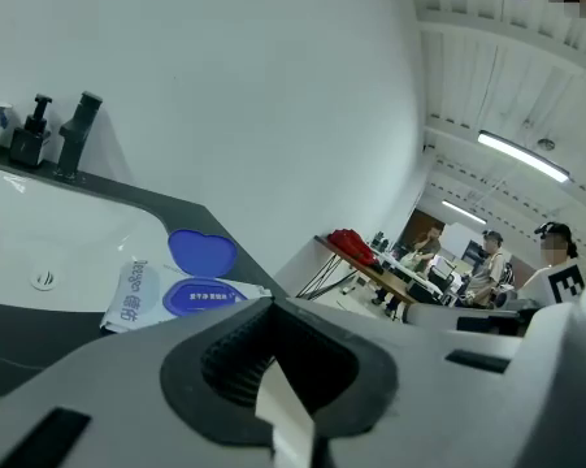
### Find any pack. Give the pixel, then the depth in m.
(191, 297), 0.210 m

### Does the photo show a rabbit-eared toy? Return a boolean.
false

